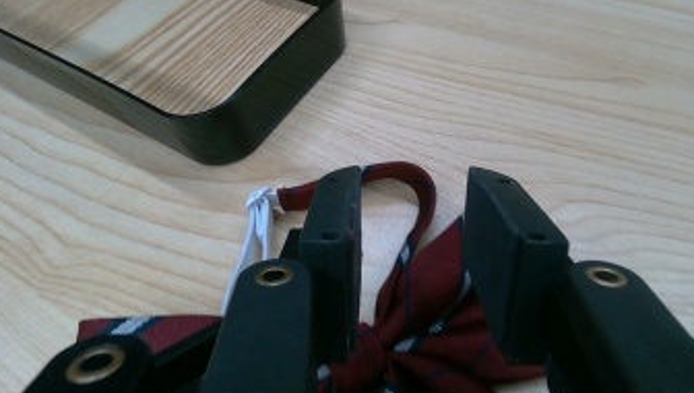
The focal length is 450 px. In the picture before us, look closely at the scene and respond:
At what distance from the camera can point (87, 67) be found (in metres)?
0.216

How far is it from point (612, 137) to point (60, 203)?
0.716 feet

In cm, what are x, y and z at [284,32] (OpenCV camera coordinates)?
(-2.9, -7.8, 21.3)

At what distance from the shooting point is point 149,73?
0.684ft

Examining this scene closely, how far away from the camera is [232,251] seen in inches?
6.39

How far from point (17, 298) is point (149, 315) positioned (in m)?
0.052

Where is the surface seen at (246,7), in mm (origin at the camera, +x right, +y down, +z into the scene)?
(-50, -95, 226)

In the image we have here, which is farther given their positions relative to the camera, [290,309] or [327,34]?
[327,34]

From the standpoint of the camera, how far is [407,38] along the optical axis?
0.693 feet

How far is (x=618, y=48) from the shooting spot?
19.2 centimetres

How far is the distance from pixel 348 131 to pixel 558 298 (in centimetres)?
12.8

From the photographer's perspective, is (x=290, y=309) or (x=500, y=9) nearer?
(x=290, y=309)

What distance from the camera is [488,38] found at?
0.205 m

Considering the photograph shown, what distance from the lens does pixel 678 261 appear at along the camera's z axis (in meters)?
0.139

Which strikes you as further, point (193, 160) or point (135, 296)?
point (193, 160)

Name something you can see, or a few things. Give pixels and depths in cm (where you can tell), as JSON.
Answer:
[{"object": "white elastic cord", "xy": [261, 218]}, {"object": "black metal tray", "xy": [253, 116], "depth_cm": 17.3}, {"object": "bow tie", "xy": [426, 356]}]

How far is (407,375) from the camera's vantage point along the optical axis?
4.65 inches

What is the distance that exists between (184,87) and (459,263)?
142 mm
